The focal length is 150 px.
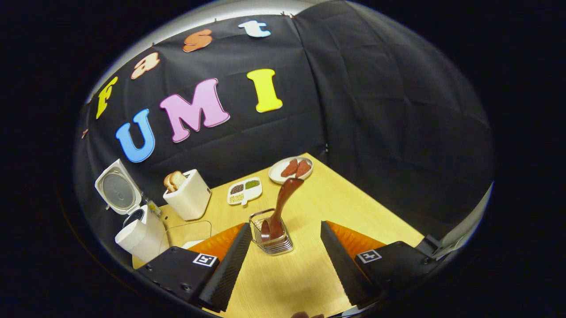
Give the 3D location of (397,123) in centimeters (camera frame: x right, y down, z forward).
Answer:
(53.9, -20.5, 48.7)

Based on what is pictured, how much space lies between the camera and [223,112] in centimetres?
67.4

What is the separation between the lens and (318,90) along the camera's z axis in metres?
0.81

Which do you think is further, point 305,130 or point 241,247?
point 305,130

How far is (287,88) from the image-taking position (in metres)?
0.75

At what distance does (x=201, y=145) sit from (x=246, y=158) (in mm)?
280

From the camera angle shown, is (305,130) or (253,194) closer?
(253,194)

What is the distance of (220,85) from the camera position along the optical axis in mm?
614

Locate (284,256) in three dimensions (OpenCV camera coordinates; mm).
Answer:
(3, 248, 257)

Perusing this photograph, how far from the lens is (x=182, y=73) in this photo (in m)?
0.49

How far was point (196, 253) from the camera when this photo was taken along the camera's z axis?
68mm

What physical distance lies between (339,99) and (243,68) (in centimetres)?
60.0

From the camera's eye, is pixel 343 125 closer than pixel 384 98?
No

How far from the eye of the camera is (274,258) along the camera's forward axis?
0.842 ft

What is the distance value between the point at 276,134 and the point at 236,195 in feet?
1.50

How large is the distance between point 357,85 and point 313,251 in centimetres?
83.3

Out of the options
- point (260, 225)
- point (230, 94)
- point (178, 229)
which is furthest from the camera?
point (230, 94)

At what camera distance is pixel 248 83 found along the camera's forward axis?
0.66 meters

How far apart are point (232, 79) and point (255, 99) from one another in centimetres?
19.7

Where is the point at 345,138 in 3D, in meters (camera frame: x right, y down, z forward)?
(0.380, -0.161, 0.813)

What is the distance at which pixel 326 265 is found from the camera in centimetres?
20.7

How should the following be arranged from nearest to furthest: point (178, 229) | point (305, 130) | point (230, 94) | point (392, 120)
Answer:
point (178, 229) < point (392, 120) < point (230, 94) < point (305, 130)

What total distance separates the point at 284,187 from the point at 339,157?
0.77m
